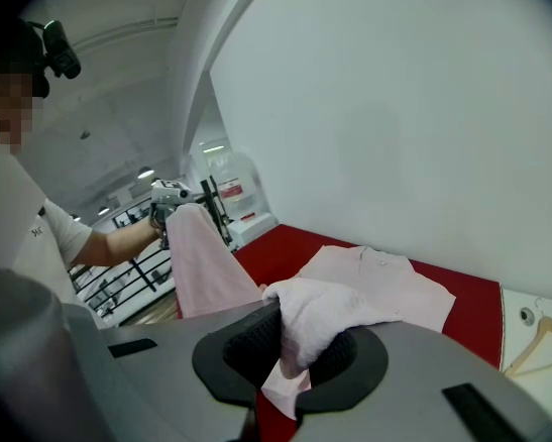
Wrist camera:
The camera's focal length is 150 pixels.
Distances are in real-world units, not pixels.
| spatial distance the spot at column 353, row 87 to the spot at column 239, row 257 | 35.9 inches |
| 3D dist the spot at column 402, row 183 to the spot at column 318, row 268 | 16.5 inches |
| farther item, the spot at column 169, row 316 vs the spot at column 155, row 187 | The spot at column 169, row 316 |
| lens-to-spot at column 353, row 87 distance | 13.7 inches |
